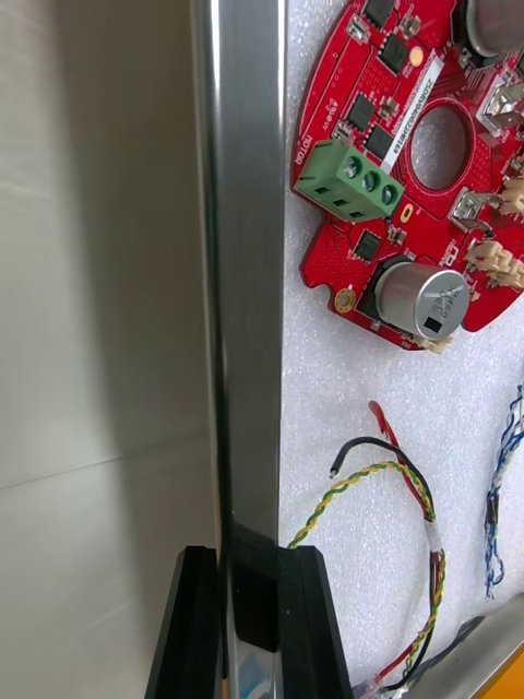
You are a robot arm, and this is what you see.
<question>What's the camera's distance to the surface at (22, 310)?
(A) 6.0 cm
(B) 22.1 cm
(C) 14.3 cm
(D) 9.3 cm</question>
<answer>(D)</answer>
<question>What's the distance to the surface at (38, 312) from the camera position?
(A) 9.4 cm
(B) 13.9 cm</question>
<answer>(A)</answer>
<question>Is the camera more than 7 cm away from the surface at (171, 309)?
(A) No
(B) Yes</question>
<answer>(B)</answer>
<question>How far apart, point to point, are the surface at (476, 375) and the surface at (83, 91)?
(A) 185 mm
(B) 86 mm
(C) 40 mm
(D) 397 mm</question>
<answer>(A)</answer>
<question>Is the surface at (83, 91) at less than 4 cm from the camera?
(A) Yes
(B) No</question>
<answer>(B)</answer>
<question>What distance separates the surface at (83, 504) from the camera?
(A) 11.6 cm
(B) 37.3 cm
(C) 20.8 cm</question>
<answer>(A)</answer>
